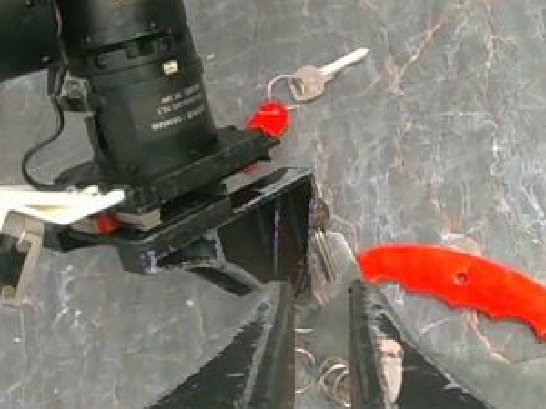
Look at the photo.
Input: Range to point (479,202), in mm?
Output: 426mm
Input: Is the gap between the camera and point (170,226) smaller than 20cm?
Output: nope
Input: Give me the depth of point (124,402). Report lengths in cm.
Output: 45.4cm
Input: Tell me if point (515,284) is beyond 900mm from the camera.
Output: nope
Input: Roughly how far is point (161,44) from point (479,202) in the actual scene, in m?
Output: 0.197m
